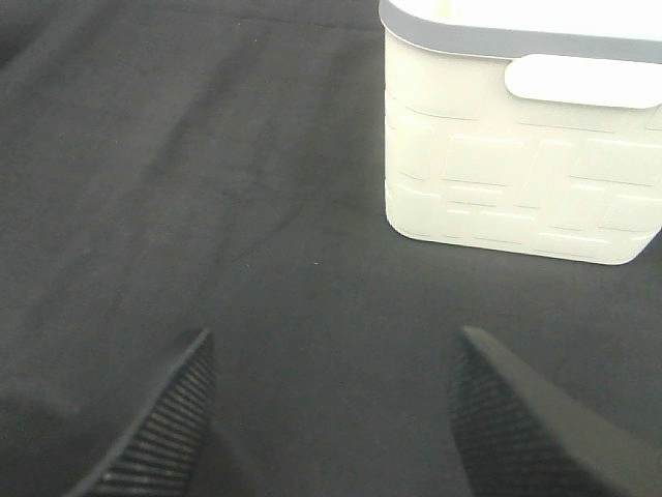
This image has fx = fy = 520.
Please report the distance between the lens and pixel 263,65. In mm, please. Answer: About 630 mm
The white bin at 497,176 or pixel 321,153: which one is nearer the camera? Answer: The white bin at 497,176
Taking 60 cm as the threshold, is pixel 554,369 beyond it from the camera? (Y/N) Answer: N
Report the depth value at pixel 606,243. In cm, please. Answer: About 41.6 cm
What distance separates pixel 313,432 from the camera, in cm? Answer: About 35.5 cm
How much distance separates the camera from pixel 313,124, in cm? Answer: About 56.0 cm
